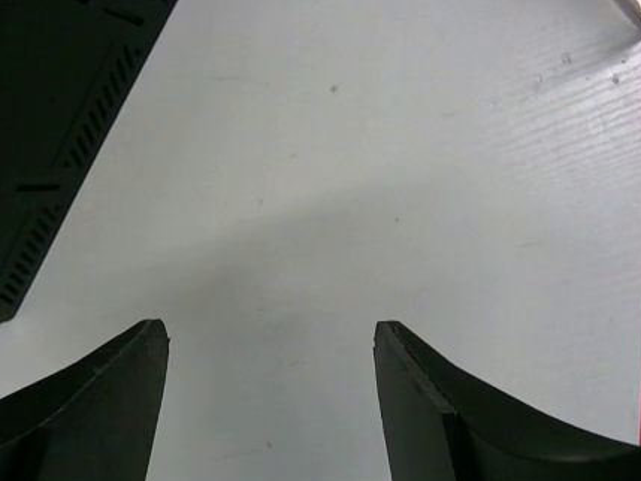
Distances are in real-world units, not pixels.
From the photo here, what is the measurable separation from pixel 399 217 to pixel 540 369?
80 millimetres

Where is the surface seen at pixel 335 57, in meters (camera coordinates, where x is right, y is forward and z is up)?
(0.006, 0.234, 0.072)

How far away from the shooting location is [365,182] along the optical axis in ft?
0.776

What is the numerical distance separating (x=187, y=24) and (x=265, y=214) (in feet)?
0.285

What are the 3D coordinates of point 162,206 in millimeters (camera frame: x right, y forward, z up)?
(-72, 262, 15)

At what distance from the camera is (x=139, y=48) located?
24.5 centimetres

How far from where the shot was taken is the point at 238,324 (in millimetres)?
258

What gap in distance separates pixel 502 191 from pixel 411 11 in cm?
7.6

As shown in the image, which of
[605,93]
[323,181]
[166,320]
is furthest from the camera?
[166,320]

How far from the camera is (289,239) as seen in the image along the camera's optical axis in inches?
9.74

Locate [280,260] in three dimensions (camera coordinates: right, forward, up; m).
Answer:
(-0.018, 0.250, -0.009)

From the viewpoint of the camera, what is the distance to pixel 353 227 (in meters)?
0.240

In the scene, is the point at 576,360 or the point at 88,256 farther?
the point at 88,256

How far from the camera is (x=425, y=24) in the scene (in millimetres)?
224

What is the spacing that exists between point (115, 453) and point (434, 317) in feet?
0.504

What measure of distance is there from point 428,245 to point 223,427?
127 millimetres

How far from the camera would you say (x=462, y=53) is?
8.73 inches

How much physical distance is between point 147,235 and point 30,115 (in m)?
0.073

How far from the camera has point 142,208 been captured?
265mm

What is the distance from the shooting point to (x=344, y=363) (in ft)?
0.810

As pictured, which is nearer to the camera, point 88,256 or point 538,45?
point 538,45

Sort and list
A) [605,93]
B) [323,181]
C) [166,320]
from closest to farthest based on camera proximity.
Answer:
[605,93]
[323,181]
[166,320]

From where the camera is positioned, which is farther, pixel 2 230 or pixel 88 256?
pixel 88 256
